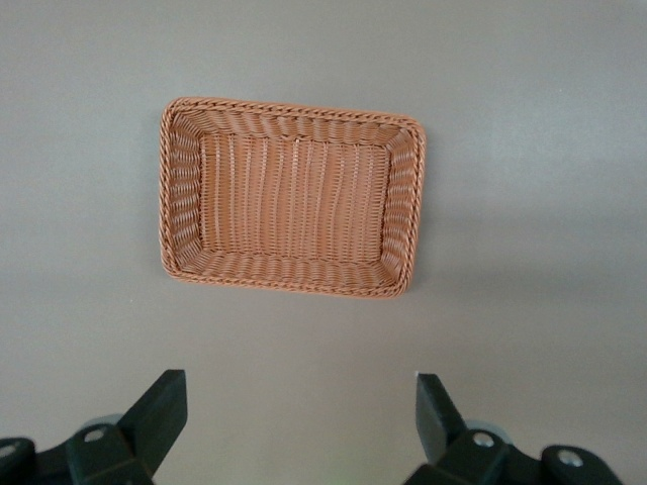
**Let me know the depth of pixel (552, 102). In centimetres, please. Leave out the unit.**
54.9

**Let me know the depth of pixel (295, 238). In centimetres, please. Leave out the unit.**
58.3

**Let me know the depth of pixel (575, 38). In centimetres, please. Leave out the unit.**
53.4

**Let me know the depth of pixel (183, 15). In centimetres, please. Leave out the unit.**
53.1

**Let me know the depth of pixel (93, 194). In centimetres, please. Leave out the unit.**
57.2

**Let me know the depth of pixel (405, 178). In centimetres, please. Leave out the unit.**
52.6

